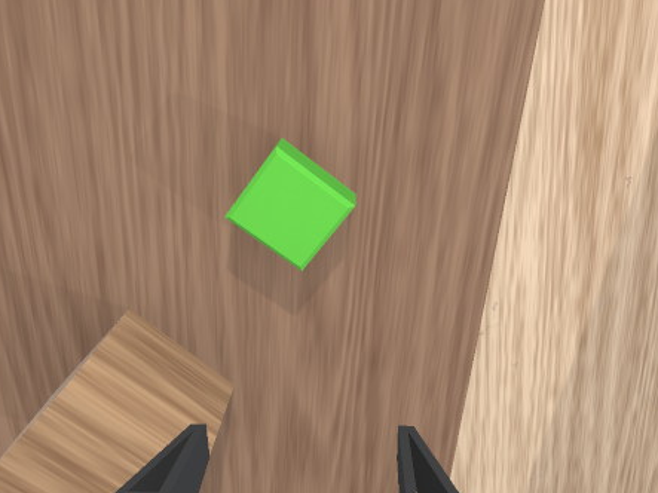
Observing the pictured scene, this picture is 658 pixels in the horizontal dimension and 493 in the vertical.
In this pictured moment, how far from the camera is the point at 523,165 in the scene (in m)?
0.165

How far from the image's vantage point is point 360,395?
19.6 centimetres

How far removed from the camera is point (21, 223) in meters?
0.179

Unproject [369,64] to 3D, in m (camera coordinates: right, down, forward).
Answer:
(0.011, -0.050, 0.155)

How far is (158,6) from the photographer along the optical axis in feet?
0.503

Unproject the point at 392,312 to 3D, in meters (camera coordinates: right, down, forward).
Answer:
(0.021, 0.022, 0.183)

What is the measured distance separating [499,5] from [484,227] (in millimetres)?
62

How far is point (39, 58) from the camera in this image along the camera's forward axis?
16.0cm

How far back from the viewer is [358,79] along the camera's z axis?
0.157m

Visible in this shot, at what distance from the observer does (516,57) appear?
0.152m

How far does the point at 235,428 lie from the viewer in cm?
20.4
